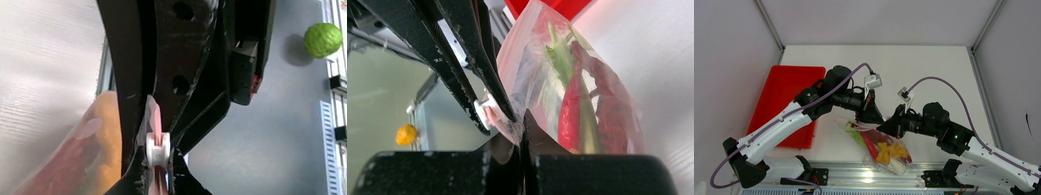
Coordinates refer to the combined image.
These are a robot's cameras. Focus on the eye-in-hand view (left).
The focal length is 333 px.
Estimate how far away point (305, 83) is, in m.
0.706
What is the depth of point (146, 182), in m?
0.106
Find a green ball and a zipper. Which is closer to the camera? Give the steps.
Green ball: at (323, 40), depth ≈ 68.5 cm
Zipper: at (157, 153), depth ≈ 13.1 cm
Depths: 13.1 < 68.5
Closer to the camera: zipper
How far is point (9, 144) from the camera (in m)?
0.392
